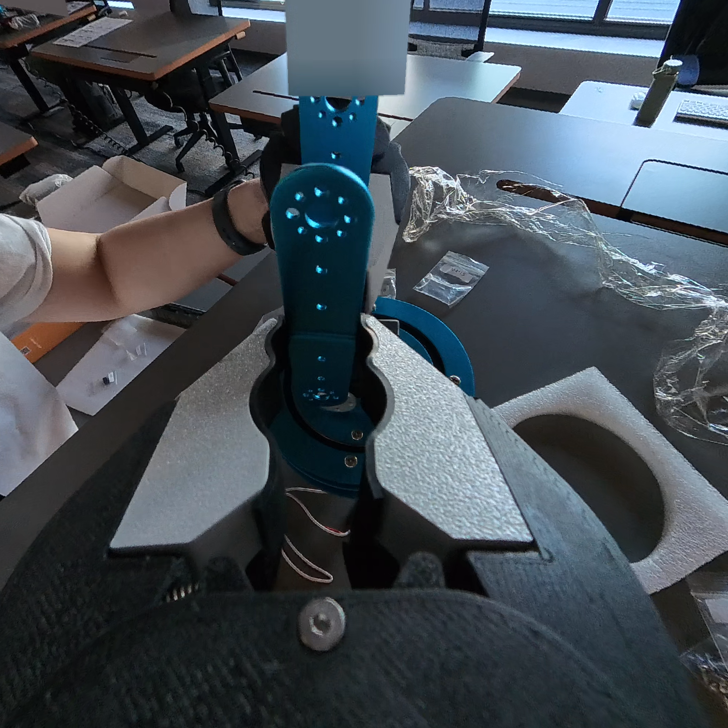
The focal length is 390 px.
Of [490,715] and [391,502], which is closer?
[490,715]

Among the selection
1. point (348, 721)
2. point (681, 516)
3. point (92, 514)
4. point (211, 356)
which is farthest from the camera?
point (211, 356)

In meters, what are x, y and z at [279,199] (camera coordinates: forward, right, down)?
(0.090, -0.021, -0.040)

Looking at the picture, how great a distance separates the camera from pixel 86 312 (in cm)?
38.4

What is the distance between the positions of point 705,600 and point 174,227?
452 mm

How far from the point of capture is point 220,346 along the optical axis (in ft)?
1.08

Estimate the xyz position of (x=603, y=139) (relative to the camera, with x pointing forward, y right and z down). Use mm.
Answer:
(467, 270, -259)

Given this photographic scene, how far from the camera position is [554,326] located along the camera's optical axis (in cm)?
32.5

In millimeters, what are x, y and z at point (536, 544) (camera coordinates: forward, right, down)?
(67, 27, 29)

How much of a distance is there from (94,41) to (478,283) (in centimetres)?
313.8

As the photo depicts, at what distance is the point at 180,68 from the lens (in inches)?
76.83

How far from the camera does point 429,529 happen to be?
2.67 inches

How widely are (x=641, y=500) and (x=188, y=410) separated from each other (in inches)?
10.72

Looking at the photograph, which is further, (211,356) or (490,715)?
(211,356)

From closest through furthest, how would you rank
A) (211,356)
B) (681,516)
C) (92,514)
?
(92,514) → (681,516) → (211,356)

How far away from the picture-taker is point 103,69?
192.1 centimetres

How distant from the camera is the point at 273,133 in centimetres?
24.5

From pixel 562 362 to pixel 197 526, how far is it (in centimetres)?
30.0

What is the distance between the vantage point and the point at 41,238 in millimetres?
329

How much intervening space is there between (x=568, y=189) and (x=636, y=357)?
210 mm

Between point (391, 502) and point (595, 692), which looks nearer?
point (595, 692)

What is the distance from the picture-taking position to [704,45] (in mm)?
1778
